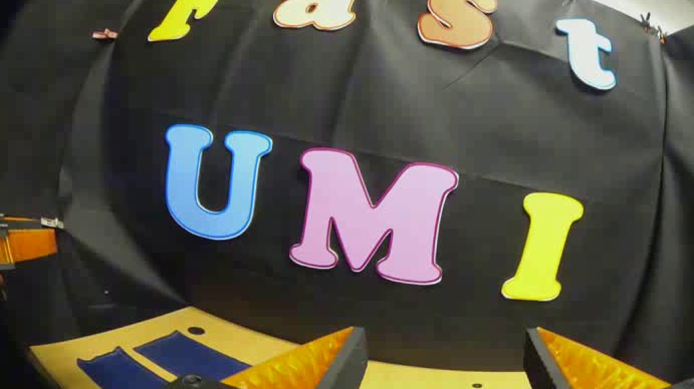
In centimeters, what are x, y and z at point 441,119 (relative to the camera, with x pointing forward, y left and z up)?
(69.8, -21.1, 19.7)

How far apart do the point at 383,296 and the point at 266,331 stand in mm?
377

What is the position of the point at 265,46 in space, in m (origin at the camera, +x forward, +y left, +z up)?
(0.772, 0.248, 0.437)

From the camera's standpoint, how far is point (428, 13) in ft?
2.370

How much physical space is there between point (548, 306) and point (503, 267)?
0.188 metres

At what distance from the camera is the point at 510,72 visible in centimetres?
66.7

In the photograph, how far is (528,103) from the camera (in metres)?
0.653

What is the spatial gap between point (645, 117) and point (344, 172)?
863mm

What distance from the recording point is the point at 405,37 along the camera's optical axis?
2.364 feet

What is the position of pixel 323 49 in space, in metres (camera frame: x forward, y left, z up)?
(0.769, 0.084, 0.422)

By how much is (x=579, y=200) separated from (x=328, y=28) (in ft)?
2.732

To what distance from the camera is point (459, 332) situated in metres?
0.711

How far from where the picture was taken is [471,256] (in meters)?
0.693

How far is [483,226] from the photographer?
68.2cm

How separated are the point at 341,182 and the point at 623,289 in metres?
0.826

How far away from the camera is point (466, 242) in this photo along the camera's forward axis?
0.693 m

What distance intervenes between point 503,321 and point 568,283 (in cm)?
20.4

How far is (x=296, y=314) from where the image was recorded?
81.2 cm
